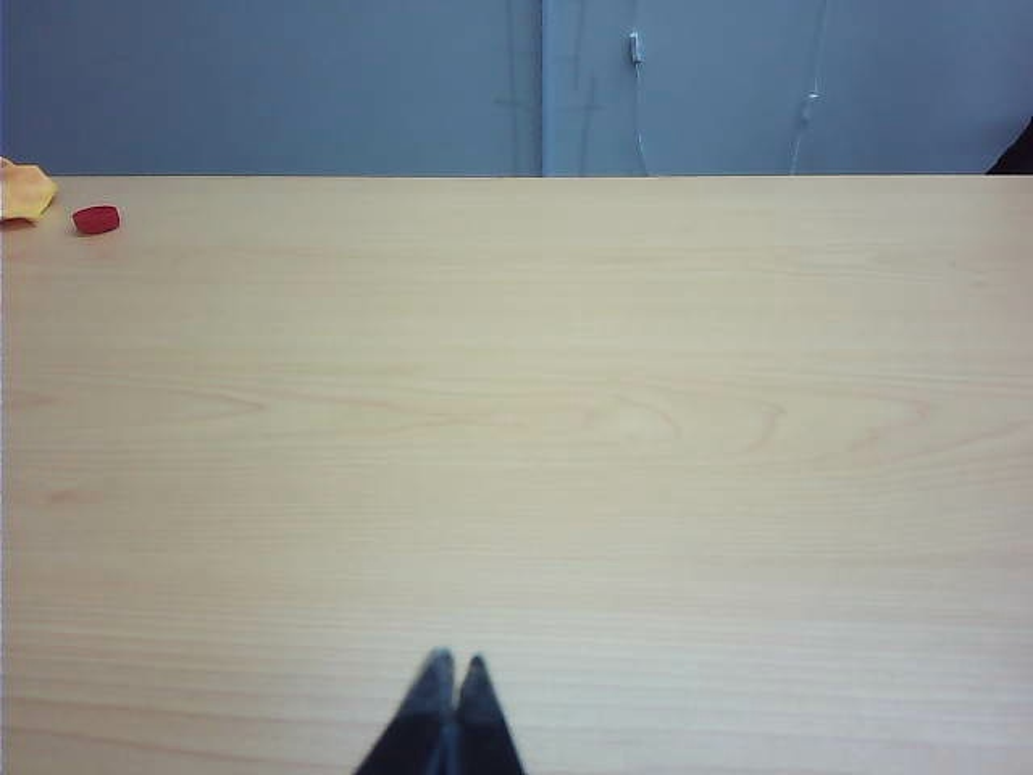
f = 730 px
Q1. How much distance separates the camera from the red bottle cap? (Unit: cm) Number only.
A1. 59.2

